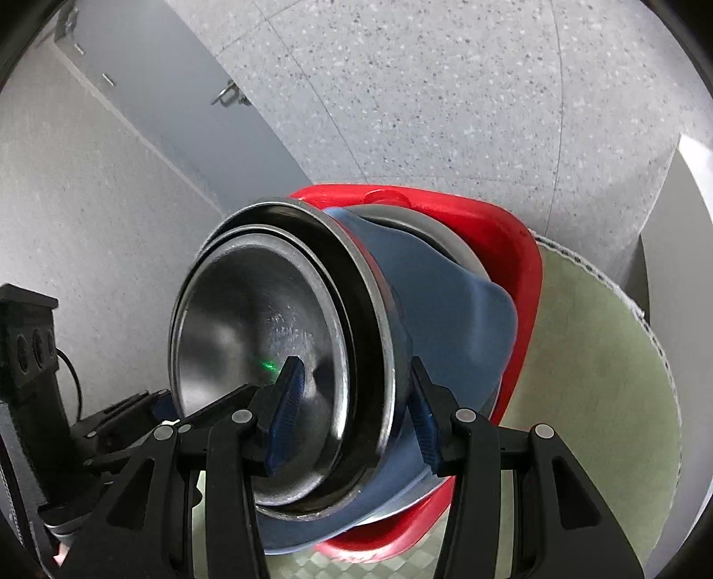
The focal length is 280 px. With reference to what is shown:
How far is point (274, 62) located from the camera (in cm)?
47.1

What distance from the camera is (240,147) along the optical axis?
1.050m

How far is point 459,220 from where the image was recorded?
0.478 feet

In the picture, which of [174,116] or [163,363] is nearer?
[174,116]

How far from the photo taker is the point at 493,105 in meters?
0.414

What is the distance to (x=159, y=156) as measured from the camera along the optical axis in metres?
1.178

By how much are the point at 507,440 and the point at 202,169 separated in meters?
1.703

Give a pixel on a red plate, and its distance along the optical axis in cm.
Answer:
[513, 250], 12.6 cm

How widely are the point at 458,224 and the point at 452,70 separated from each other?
487 mm

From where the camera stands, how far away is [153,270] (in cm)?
133.5

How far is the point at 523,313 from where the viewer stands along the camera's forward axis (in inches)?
4.37

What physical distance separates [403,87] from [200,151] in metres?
1.172

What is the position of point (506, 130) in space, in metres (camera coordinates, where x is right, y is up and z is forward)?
(0.343, 0.356, 0.452)

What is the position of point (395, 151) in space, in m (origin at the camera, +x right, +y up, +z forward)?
(0.119, 0.374, 0.653)

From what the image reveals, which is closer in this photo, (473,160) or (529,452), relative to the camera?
(529,452)

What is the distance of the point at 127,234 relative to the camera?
1.145 meters

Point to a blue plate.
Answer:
(441, 321)

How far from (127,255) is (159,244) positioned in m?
0.226

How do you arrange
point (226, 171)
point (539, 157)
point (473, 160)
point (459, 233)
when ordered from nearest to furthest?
point (459, 233) → point (539, 157) → point (473, 160) → point (226, 171)
